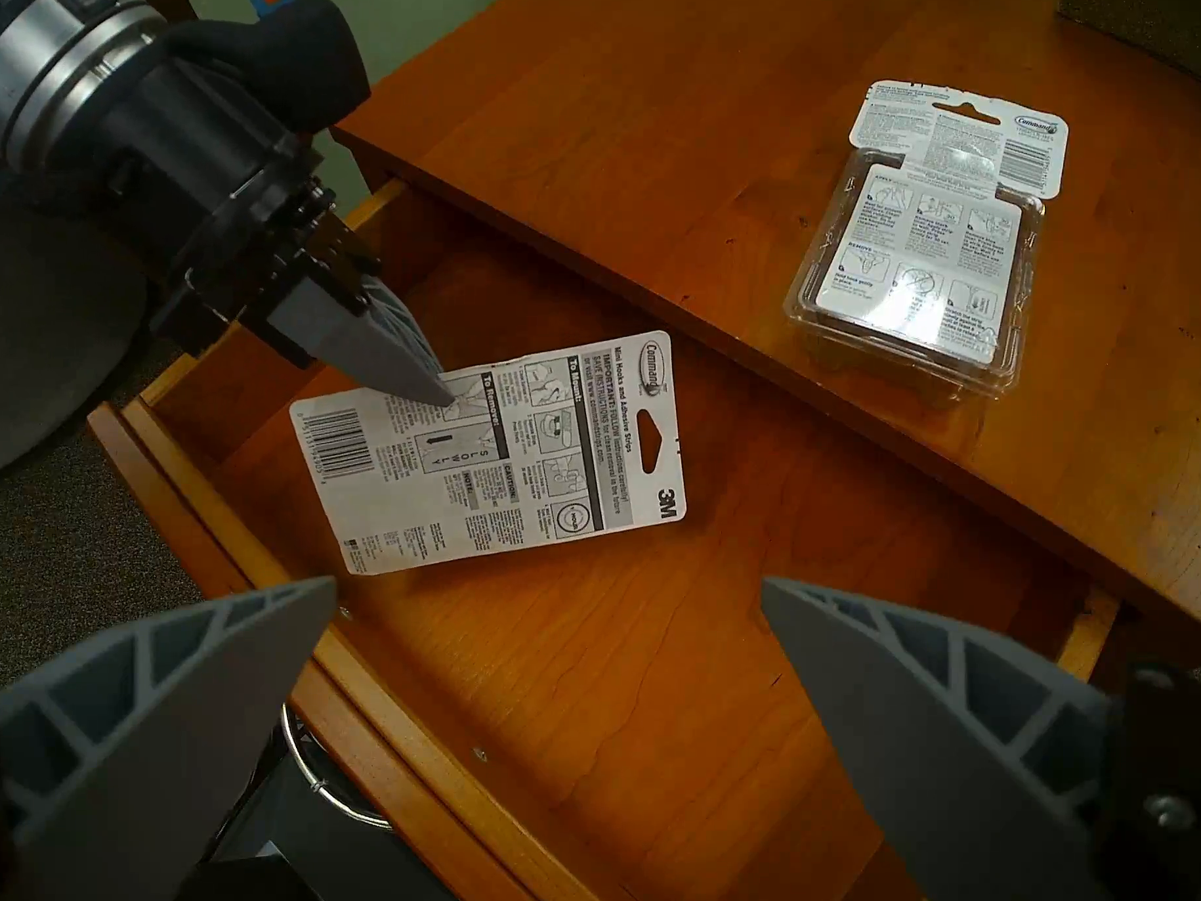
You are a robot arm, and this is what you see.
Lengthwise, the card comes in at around 171 mm.
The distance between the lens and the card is 293 mm.
